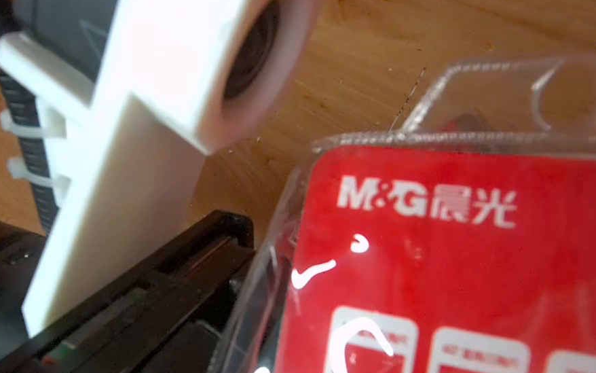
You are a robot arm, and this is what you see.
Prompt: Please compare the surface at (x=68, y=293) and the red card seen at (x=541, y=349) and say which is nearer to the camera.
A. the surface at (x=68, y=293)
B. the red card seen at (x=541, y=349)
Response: B

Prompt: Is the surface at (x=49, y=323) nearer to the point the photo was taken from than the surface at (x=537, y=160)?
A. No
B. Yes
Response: A

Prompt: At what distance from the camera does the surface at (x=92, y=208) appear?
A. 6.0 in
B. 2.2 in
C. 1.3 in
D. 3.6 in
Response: D

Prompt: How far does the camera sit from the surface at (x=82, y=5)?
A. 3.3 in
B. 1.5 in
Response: A

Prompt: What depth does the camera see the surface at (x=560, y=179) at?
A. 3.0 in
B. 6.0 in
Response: A

